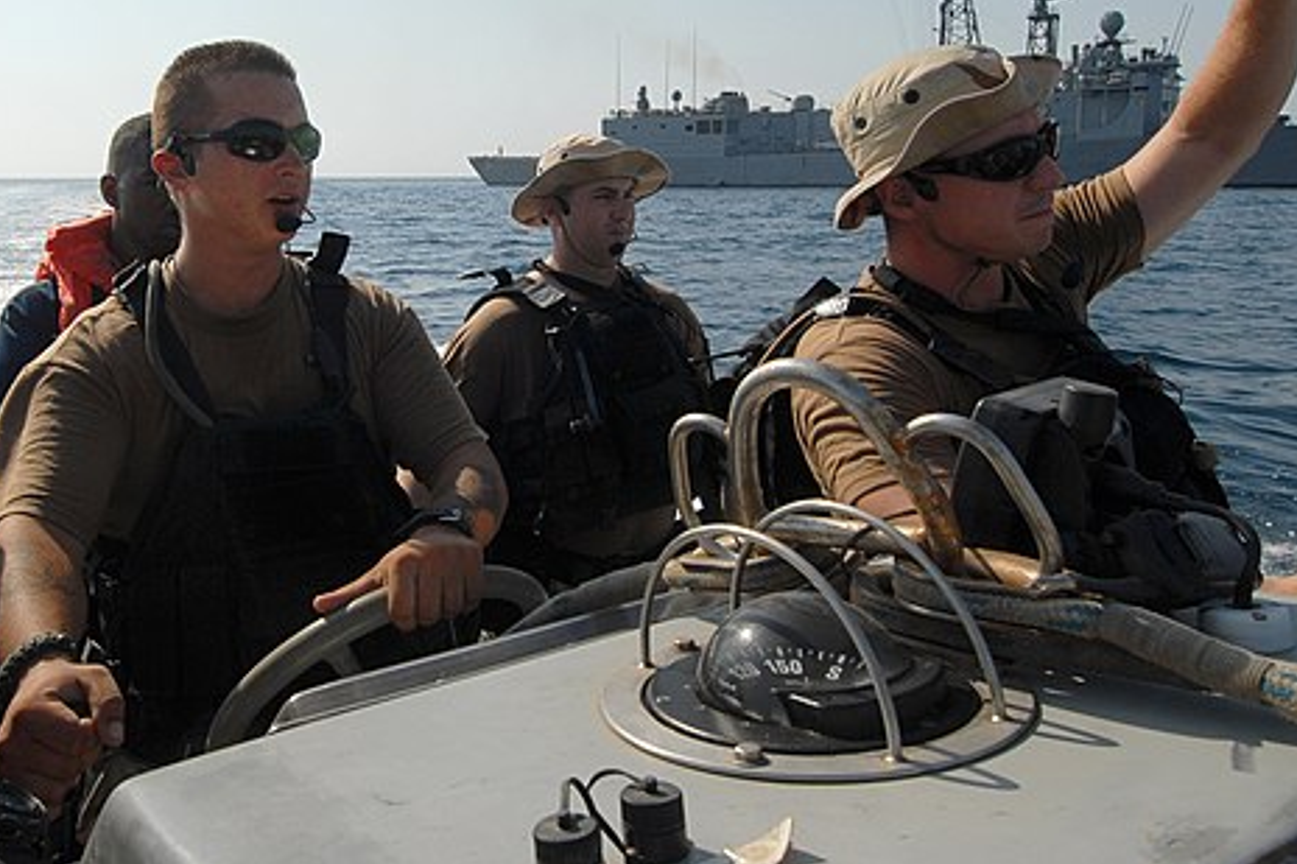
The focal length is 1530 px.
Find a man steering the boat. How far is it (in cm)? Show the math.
Location: (216, 454)
Edges: (104, 784), (289, 62)
Span in the image = √((289 − 104)² + (784 − 62)²) = 745 px
Physical span ≈ 80.8 cm
Distance from the camera = focal length × physical span / span in the image = 1530 × 80.8 / 745 = 165.9 cm
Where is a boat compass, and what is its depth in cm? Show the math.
Location: (803, 638)
Edges: (675, 443), (898, 773)
Span in the image = √((898 − 675)² + (773 − 443)²) = 398 px
Physical span ≈ 26.5 cm
Distance from the camera = focal length × physical span / span in the image = 1530 × 26.5 / 398 = 101.9 cm
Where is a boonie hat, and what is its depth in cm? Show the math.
Location: (929, 110)
Edges: (845, 157), (1055, 57)
Span in the image = √((1055 − 845)² + (157 − 57)²) = 233 px
Physical span ≈ 24.8 cm
Distance from the camera = focal length × physical span / span in the image = 1530 × 24.8 / 233 = 162.8 cm
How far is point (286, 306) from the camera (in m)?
1.798
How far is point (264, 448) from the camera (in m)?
1.643
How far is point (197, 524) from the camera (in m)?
1.631
